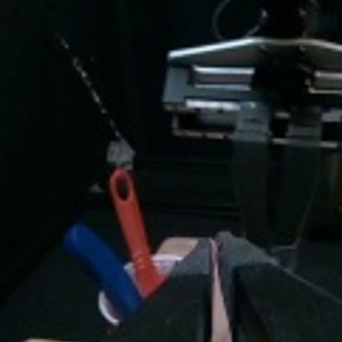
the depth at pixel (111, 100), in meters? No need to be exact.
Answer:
1.04 m
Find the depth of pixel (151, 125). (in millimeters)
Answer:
1055 mm
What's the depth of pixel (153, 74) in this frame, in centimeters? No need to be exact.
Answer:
102 cm
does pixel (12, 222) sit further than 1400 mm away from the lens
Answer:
no
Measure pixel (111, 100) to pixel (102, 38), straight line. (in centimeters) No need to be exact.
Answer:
11 cm
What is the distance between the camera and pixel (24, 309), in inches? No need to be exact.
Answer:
26 in
